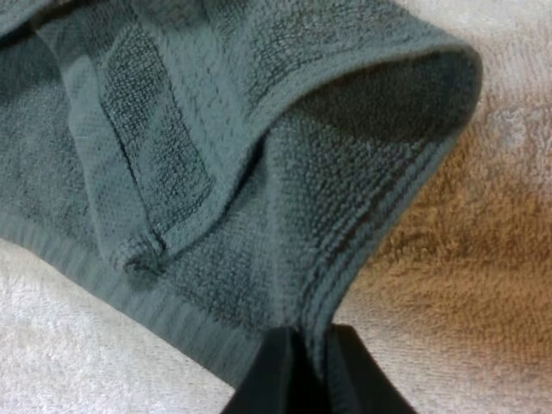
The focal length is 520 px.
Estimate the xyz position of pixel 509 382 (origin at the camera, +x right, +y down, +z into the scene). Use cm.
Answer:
(8.8, 6.5, 20.5)

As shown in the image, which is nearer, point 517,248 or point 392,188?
point 392,188

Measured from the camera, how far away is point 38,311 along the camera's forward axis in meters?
0.27

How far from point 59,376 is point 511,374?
8.24 inches

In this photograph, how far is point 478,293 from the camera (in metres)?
0.21

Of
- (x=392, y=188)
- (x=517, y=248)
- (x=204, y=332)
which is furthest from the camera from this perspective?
(x=517, y=248)

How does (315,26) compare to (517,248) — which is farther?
(517,248)

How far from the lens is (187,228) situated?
0.15 metres

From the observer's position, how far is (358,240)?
3.69 inches

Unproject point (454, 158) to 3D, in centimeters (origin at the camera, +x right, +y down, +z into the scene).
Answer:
(6.5, -2.2, 20.1)

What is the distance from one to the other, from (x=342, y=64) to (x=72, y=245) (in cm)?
12.1

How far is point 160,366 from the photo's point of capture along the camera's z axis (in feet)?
0.82

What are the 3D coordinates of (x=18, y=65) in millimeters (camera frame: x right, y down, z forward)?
(-98, -56, 197)

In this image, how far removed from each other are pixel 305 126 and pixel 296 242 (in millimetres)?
25

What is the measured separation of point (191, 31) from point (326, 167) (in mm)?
83

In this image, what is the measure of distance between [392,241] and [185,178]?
97 mm

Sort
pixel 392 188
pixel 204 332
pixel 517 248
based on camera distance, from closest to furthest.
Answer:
pixel 392 188, pixel 204 332, pixel 517 248

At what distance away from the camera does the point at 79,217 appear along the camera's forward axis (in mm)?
182

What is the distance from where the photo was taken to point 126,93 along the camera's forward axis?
171 mm

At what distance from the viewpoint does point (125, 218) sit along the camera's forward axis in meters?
0.17

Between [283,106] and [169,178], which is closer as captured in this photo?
[283,106]

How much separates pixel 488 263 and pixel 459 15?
0.317 ft

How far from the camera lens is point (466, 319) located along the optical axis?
20.9cm
